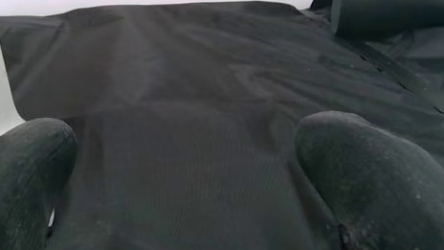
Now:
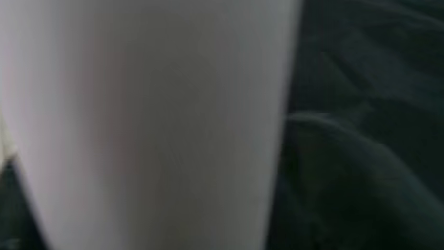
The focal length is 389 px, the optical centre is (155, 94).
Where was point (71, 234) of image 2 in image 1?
out of view
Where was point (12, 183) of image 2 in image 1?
on the gripper
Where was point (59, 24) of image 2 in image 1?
out of view
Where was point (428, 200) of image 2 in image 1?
on the gripper
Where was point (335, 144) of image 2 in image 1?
on the gripper
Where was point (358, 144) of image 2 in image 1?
on the gripper
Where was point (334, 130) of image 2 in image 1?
on the gripper
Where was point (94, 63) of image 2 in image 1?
out of view
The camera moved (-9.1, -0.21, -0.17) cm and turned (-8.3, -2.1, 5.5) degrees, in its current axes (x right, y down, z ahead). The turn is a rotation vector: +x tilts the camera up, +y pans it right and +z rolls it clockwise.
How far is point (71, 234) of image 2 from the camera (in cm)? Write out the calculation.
Same point in image 1: out of view, so can't triangulate
Depth ≈ 5.9 cm
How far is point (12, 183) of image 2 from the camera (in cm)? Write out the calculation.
Same point in image 1: it moves with the camera, so can't triangulate
Depth ≈ 6.6 cm
